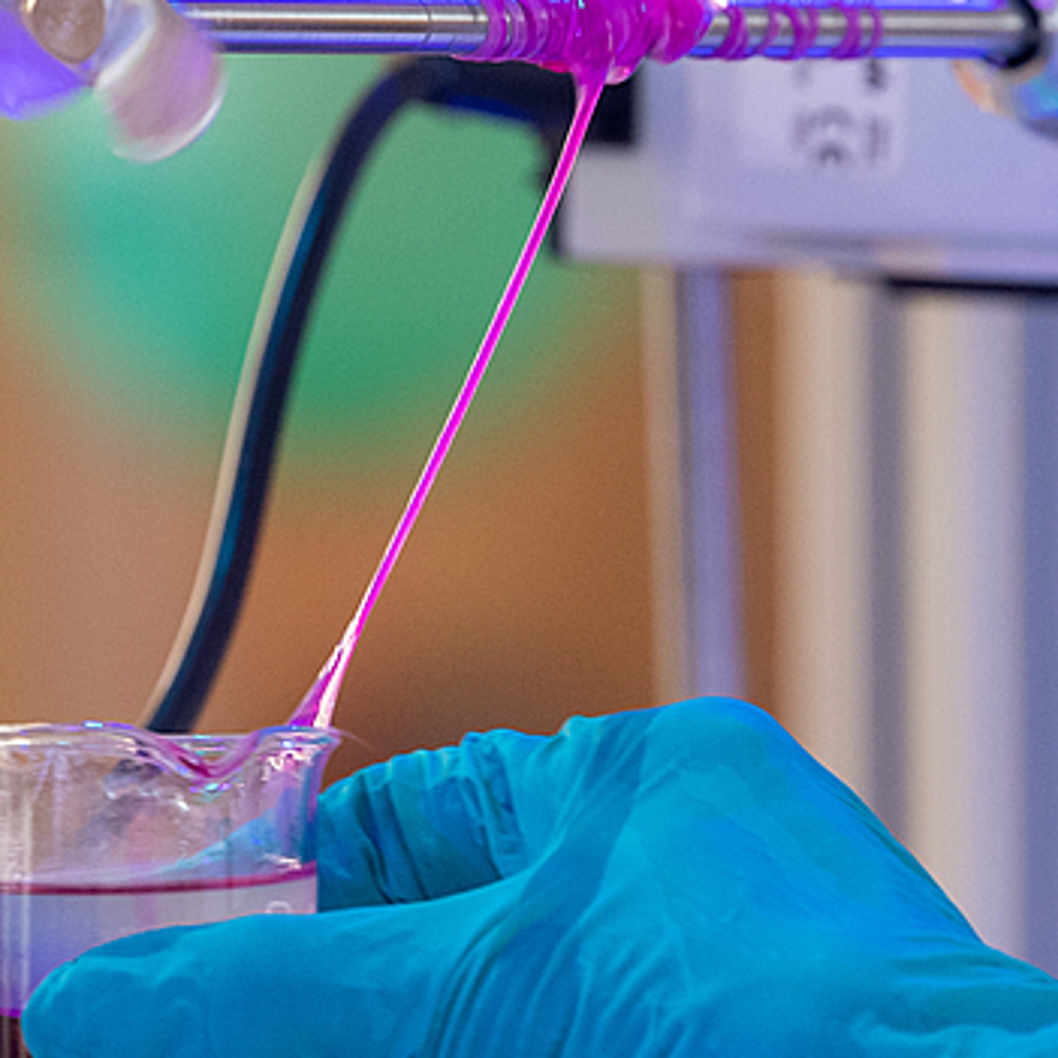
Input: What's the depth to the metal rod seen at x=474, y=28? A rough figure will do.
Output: About 22 inches.
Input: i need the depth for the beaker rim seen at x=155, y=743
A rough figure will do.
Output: About 22 inches.
